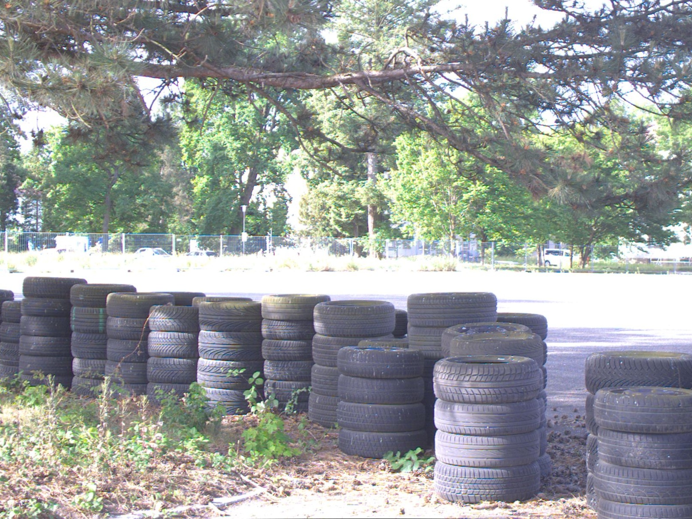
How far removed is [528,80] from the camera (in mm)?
10604

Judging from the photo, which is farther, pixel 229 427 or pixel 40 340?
pixel 40 340

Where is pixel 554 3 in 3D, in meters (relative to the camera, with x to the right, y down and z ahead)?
(1.63, -1.99, 11.57)

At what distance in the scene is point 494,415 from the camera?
845cm

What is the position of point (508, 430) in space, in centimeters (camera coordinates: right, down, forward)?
(93, 97, 847)

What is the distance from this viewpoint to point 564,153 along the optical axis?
11.3 metres

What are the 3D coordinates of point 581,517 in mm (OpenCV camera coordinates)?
(1316, 1431, 8249)

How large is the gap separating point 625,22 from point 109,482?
577cm

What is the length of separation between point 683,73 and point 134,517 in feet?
15.8

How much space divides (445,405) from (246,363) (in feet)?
8.42

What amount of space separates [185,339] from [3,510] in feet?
18.0

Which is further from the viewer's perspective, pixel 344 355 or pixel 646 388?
pixel 344 355

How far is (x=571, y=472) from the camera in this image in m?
9.78

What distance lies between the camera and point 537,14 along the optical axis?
1200 cm

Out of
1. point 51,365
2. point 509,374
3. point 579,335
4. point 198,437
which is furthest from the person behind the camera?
point 579,335

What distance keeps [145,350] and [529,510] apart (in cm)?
567

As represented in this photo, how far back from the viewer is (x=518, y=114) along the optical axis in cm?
1025

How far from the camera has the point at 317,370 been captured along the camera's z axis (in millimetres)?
12161

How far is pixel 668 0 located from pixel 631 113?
135cm

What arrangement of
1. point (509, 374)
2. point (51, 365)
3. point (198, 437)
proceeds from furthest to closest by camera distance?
point (51, 365) > point (198, 437) > point (509, 374)

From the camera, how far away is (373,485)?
30.5 feet

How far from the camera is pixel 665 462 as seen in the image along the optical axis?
7.38 metres
